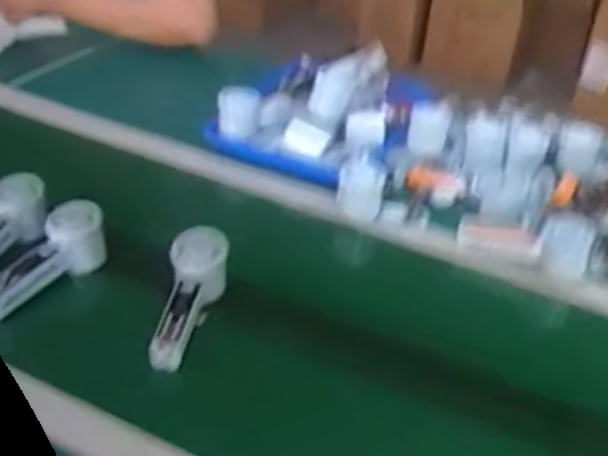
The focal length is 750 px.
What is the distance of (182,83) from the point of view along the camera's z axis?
1.238 metres

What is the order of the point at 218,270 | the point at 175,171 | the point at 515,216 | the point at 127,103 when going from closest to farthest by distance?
the point at 218,270
the point at 515,216
the point at 175,171
the point at 127,103

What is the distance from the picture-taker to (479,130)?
104.3 cm

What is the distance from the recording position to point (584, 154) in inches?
40.91

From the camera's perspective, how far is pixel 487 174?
101.7 cm

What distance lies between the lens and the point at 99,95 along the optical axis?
122.0 centimetres

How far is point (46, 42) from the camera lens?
49.85 inches

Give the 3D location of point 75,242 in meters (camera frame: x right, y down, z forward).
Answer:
(-0.236, 0.014, 0.782)

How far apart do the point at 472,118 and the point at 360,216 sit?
0.247m

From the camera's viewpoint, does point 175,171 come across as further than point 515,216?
Yes

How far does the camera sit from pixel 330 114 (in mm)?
1051

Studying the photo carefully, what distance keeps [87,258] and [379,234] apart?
360mm

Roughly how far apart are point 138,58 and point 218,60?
13.2 cm

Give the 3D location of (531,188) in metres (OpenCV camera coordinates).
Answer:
(0.290, -0.050, 0.957)

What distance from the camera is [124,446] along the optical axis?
62.0 centimetres

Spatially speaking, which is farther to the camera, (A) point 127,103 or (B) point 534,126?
(A) point 127,103

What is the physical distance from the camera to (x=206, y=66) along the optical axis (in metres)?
1.255

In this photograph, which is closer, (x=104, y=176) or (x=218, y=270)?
(x=218, y=270)

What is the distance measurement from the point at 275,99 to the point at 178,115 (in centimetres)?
24.0

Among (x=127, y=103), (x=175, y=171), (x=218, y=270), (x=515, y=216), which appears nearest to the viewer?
(x=218, y=270)

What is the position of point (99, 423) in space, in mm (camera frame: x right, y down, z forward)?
(-170, 163, 631)

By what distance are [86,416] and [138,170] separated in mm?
478

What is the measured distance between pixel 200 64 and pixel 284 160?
0.329m
